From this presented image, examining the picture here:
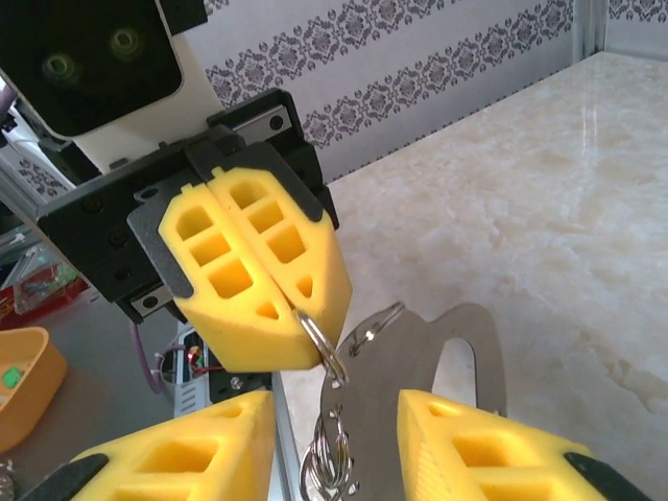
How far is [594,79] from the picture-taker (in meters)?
0.666

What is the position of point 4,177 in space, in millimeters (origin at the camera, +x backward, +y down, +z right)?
(-625, -119, -507)

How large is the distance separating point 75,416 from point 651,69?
957 mm

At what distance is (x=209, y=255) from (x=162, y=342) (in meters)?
0.495

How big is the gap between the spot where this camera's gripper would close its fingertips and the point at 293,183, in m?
0.069

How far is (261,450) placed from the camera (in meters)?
0.081

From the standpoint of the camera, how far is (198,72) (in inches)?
5.73

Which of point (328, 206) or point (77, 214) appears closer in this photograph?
point (77, 214)

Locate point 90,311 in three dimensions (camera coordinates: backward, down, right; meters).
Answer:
(-0.685, 0.095, -0.410)

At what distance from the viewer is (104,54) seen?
0.108 meters

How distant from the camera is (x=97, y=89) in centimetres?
11.2

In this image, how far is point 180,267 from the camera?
0.374 ft

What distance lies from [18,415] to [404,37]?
0.780 meters

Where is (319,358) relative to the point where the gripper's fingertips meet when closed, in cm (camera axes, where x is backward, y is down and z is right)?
(-1.6, -0.8, -0.4)

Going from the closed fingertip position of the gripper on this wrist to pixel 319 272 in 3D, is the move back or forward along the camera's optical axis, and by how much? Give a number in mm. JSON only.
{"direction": "forward", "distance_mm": 20}

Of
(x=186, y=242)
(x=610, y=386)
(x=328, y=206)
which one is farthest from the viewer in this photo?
(x=610, y=386)

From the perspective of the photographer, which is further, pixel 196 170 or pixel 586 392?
pixel 586 392

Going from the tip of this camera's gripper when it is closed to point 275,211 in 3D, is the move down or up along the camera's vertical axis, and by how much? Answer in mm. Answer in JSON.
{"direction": "up", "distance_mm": 49}

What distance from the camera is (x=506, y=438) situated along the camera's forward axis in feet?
0.227

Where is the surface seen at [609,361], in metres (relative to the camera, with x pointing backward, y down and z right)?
(-0.333, 0.087, 0.225)

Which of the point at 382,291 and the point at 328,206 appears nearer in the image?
the point at 328,206

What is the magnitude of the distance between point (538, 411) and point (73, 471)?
344 millimetres

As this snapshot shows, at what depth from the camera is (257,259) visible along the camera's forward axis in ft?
0.378

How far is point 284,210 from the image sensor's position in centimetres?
12.3

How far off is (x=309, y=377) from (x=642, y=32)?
2.570ft

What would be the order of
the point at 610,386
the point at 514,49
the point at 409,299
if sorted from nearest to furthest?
the point at 610,386 < the point at 409,299 < the point at 514,49
